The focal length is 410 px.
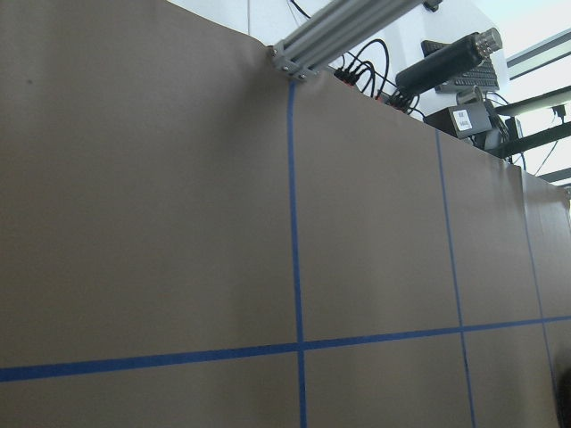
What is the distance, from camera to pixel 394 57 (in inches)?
41.04

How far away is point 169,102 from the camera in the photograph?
457mm

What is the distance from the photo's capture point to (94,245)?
371mm

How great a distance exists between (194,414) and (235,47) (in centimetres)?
43.5

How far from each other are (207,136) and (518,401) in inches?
34.55

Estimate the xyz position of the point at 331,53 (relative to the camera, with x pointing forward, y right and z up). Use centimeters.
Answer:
(54.5, 6.0, 21.4)

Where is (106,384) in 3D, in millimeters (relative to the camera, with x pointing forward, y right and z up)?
(353, -153, -145)

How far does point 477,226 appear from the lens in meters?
0.935

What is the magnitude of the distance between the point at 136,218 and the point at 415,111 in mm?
816

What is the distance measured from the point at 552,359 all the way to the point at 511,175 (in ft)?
1.647

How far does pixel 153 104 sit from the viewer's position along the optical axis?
0.441m

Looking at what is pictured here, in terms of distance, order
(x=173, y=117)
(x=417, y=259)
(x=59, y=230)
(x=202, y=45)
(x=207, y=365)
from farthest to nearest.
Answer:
(x=417, y=259), (x=202, y=45), (x=173, y=117), (x=207, y=365), (x=59, y=230)

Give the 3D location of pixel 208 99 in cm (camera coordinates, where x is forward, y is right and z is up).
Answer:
(49.3, -9.2, 13.9)

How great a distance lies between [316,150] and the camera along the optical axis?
1.996 feet

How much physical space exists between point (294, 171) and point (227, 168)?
0.368ft

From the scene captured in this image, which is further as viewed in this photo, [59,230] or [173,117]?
[173,117]

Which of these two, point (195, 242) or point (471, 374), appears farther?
point (471, 374)

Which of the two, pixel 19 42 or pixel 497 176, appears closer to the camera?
pixel 19 42

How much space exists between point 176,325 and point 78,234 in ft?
0.413

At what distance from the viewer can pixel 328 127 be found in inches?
25.17

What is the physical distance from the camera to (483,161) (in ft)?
3.387

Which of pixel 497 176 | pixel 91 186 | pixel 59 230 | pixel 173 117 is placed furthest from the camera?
pixel 497 176

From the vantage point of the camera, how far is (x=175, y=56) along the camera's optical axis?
474 millimetres
